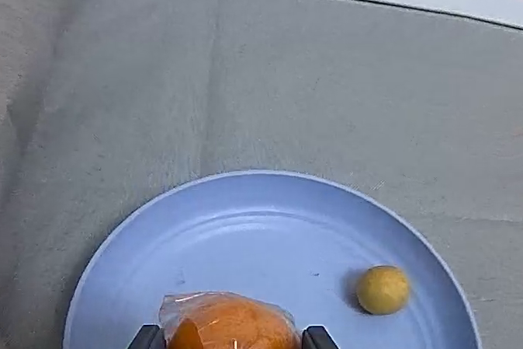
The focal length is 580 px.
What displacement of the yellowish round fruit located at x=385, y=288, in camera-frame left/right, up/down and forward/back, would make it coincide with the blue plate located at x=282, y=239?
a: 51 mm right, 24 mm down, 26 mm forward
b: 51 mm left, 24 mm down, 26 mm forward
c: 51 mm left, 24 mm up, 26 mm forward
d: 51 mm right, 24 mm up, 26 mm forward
c: 51 mm left, 24 mm up, 26 mm forward
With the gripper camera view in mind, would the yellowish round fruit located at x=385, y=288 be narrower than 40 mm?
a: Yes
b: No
a: Yes
